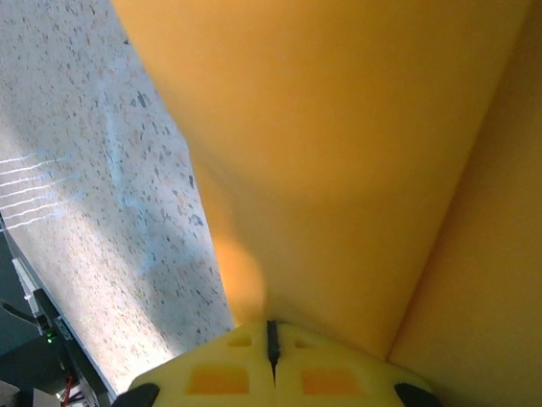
From where the picture was taken, the spot at pixel (11, 194) is about 39.3 cm away.
The spot at pixel (11, 194) and the spot at pixel (59, 390) are 20.8 cm apart.
The photo places the spot at pixel (246, 39) at a depth of 6.6 cm.
The actual distance between the spot at pixel (298, 298) and the spot at pixel (263, 57) is close to 5.0 cm.
